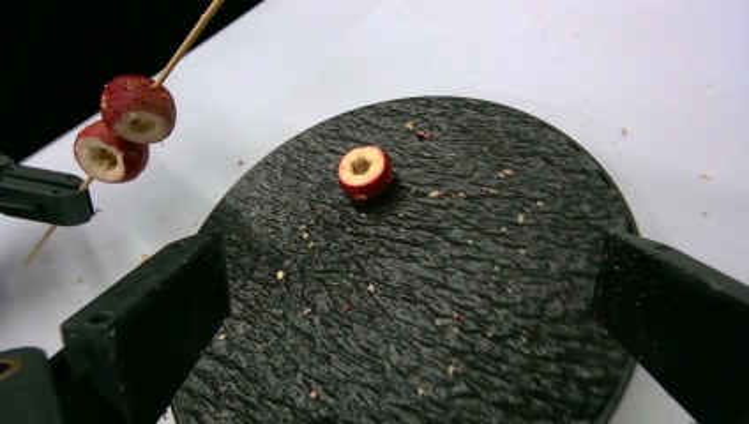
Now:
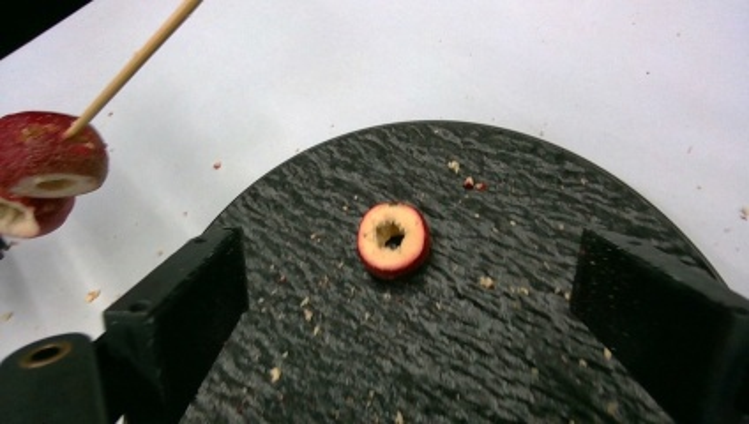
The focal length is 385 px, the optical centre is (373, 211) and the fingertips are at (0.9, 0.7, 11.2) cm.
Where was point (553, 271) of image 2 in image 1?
[483, 178]
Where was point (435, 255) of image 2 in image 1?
[398, 186]
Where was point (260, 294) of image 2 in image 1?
[269, 225]
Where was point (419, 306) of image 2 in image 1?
[387, 218]
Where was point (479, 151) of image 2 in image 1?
[426, 113]
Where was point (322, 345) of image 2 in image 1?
[315, 254]
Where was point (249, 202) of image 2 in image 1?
[262, 168]
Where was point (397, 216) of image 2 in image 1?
[365, 154]
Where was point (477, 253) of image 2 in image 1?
[429, 179]
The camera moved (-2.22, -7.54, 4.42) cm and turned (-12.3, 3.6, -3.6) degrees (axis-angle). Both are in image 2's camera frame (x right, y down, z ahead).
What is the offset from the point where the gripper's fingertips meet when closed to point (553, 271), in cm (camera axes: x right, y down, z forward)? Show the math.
In image 1: (483, 178)
Lens distortion: small
Without the rotation = (483, 178) rotated by (12.3, -3.6, 3.6) degrees = (466, 100)
Disparity in y = 100 - 271 = -171 px
Pixels from centre = 100 - 211 = -111 px
Depth = (focal length * move down - pixels from centre * move ahead) / disparity = (385 * (-7.54) - (-111) * 4.42) / (-171) = (-2902.9 - (-490.62)) / (-171) = -2412.28 / (-171) = 14.1 cm
Right of the camera = (x - centre x) * depth / focal length = (553 - 373) * 14.1 / 385 = 6.6 cm
Down from the camera = (y - centre y) * depth / focal length = (271 - 211) * 14.1 / 385 = 2.2 cm
From the fingertips = (right, down, depth) - fingertips = (6.6, 2.2, 14.1) - (0.9, 0.7, 11.2) = (5.7, 1.5, 2.9) cm
Would closing now pinch that exact spot? no
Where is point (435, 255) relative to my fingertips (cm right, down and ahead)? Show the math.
In image 1: (398, 186)
Lens distortion: small
Without the rotation = (398, 186) rotated by (12.3, -3.6, 3.6) degrees = (378, 102)
Disparity in y = 102 - 255 = -153 px
Pixels from centre = 102 - 211 = -109 px
Depth = (focal length * move down - pixels from centre * move ahead) / disparity = (385 * (-7.54) - (-109) * 4.42) / (-153) = (-2902.9 - (-481.78)) / (-153) = -2421.12 / (-153) = 15.8 cm
Right of the camera = (x - centre x) * depth / focal length = (435 - 373) * 15.8 / 385 = 2.5 cm
Down from the camera = (y - centre y) * depth / focal length = (255 - 211) * 15.8 / 385 = 1.8 cm
From the fingertips = (right, down, depth) - fingertips = (2.5, 1.8, 15.8) - (0.9, 0.7, 11.2) = (1.6, 1.1, 4.6) cm
Would closing now pinch that exact spot? no
